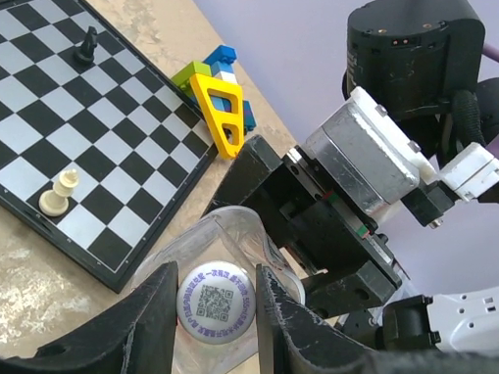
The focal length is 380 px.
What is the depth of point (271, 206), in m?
0.213
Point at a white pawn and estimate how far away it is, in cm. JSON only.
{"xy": [55, 201], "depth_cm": 35.0}
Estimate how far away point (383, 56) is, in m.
0.201
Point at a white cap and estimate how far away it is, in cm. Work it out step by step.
Pixel: (216, 303)
Endpoints: (216, 261), (216, 344)
Span in pixels = 344 - 261 = 83 px
Actual span ≈ 2.9 cm
Distance = focal length * actual span / span in pixels = 380 * 2.9 / 83 = 13.3 cm
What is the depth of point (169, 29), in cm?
66.6
